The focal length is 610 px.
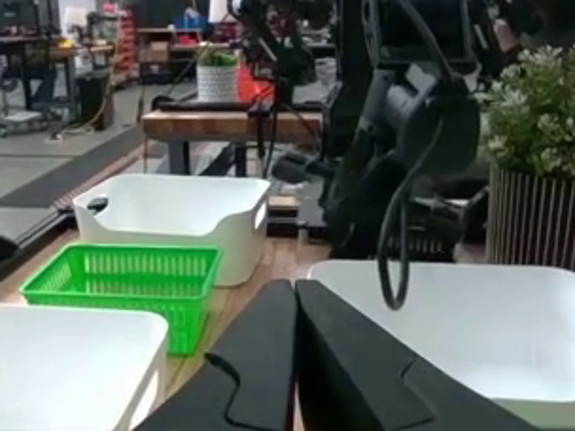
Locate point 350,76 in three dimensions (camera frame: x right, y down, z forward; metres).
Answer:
(0.072, -0.161, 0.715)

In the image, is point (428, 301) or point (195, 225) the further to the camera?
point (195, 225)

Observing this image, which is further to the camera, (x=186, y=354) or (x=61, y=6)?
(x=61, y=6)

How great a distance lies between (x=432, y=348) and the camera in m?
0.489

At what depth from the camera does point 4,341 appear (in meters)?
0.415

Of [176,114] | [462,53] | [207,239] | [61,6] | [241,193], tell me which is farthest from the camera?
[61,6]

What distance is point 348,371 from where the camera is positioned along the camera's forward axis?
0.235 ft

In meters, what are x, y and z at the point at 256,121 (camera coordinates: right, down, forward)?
(-0.095, -0.276, 1.800)

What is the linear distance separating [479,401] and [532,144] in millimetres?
570

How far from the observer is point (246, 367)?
71 mm

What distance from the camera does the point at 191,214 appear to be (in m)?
0.734

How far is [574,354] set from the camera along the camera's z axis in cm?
44.6

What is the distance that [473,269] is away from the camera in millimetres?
475

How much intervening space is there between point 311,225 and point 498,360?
32.9 cm

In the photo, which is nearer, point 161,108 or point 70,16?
point 161,108

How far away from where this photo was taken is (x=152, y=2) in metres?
4.788

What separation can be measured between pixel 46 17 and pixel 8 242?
4.765m

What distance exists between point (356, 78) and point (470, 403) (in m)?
0.671

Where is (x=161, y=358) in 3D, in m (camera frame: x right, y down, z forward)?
(-0.079, 0.089, 0.379)

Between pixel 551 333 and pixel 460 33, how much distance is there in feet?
0.768

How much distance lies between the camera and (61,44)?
4.798 meters

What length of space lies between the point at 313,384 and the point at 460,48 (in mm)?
426

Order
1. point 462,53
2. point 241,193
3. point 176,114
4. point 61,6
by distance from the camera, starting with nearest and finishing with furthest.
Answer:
point 462,53, point 241,193, point 176,114, point 61,6
